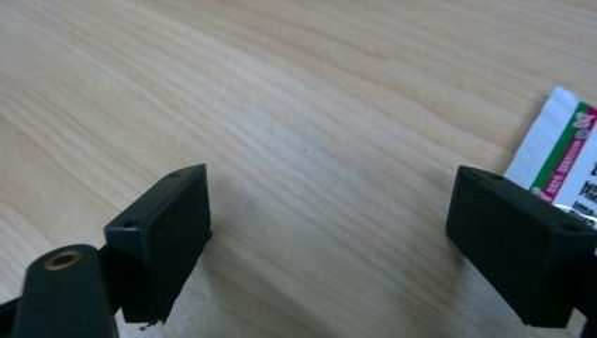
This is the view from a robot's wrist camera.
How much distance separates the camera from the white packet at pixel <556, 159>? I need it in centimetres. 10.7
